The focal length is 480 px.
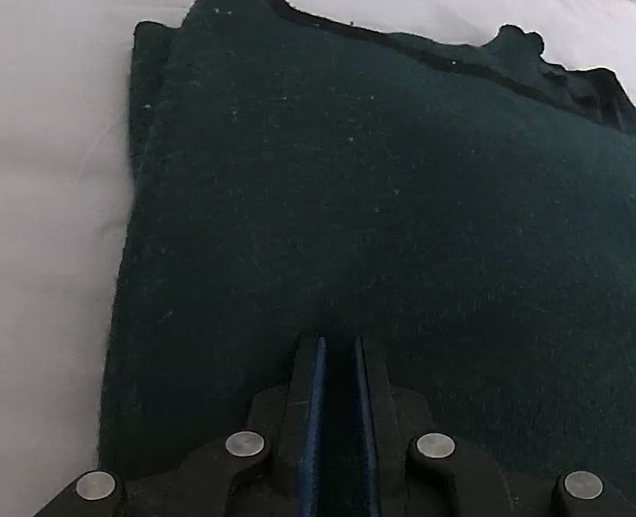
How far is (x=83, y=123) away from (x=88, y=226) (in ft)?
0.155

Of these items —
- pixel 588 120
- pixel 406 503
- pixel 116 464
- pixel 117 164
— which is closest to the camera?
pixel 406 503

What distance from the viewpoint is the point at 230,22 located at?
0.507ft

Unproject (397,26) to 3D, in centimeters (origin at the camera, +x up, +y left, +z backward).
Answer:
(13.7, -4.7, -25.8)

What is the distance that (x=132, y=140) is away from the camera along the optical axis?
0.511ft

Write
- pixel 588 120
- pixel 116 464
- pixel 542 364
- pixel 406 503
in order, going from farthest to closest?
pixel 588 120
pixel 542 364
pixel 116 464
pixel 406 503

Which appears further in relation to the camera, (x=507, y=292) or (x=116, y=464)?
(x=507, y=292)

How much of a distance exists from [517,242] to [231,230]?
88 millimetres

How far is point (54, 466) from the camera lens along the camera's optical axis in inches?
3.83

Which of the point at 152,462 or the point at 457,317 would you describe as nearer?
the point at 152,462

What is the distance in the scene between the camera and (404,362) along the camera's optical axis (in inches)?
4.55

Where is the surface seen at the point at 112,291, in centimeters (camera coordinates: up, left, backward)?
(-1.0, 5.9, -13.0)

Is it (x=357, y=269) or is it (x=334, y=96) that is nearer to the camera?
(x=357, y=269)

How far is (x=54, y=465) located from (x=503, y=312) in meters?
0.126

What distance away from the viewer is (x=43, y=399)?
0.105 m

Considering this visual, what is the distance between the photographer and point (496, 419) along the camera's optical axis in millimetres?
112

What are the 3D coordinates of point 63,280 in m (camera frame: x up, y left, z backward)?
(-0.007, 0.074, -0.125)

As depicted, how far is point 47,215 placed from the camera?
13.4 centimetres

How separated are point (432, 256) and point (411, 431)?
64 millimetres

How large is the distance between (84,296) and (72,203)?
0.034 meters

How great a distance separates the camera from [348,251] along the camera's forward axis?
12.7 cm

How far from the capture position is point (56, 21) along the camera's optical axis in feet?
0.604

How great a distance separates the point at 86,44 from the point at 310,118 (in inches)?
4.69
